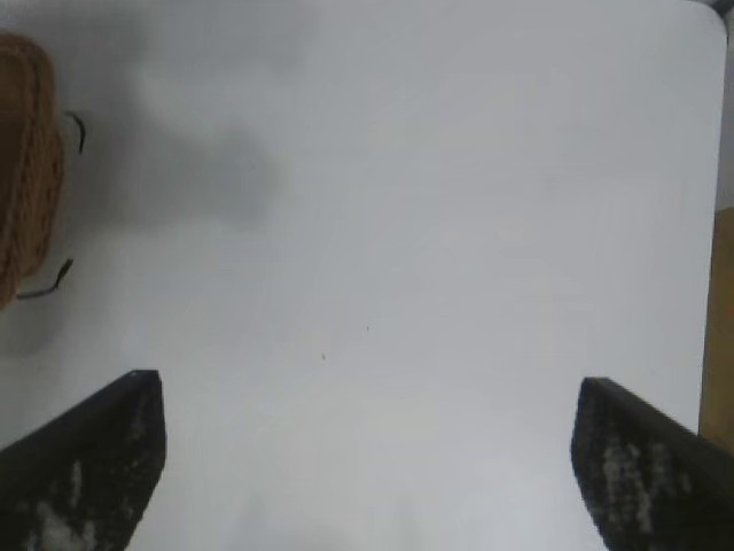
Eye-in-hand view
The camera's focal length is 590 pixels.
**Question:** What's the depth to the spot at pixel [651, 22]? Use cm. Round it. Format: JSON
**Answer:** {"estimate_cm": 47}

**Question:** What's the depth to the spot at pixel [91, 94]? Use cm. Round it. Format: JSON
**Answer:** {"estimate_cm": 46}

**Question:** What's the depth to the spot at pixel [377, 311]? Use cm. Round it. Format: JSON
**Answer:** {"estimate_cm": 44}

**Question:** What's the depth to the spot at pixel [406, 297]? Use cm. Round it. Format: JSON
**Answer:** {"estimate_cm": 44}

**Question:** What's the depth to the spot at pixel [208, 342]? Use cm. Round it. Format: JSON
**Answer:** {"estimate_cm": 44}

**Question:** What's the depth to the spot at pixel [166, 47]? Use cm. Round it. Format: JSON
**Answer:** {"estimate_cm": 46}

